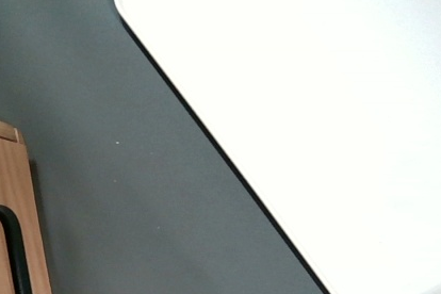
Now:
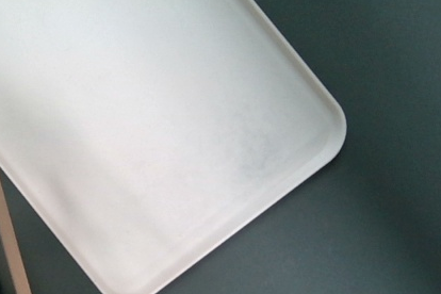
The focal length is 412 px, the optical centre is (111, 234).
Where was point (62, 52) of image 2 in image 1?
[315, 27]
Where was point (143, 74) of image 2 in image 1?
[422, 53]
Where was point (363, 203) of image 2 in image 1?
out of view
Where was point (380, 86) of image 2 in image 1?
out of view
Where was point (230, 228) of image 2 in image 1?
out of view
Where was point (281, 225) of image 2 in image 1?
out of view
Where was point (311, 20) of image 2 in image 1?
out of view
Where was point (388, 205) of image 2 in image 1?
out of view
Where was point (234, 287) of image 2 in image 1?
out of view
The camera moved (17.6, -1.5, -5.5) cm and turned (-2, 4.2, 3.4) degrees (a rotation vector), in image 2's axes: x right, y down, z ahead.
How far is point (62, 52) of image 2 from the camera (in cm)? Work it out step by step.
Match in image 1: (315, 27)
Lens distortion: small
Without the rotation = (315, 27) rotated by (2, -4.2, -3.4) degrees = (269, 5)
Disparity in x = 269 − 62 = 207 px
Pixels from centre = 269 − 111 = 158 px
Depth = (focal length × move right − pixels from centre × move ahead) ÷ disparity = (412 × 17.6 − 158 × (-5.5)) ÷ 207 = (7251.2 − (-869)) ÷ 207 = 8120.2 ÷ 207 = 39.2 cm
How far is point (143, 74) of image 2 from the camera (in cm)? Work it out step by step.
Match in image 1: (422, 53)
Lens distortion: small
Without the rotation = (422, 53) rotated by (2, -4.2, -3.4) degrees = (370, 28)
Disparity in x = 370 − 143 = 227 px
Pixels from centre = 370 − 111 = 259 px
Depth = (focal length × move right − pixels from centre × move ahead) ÷ disparity = (412 × 17.6 − 259 × (-5.5)) ÷ 227 = (7251.2 − (-1424.5)) ÷ 227 = 8675.7 ÷ 227 = 38.2 cm
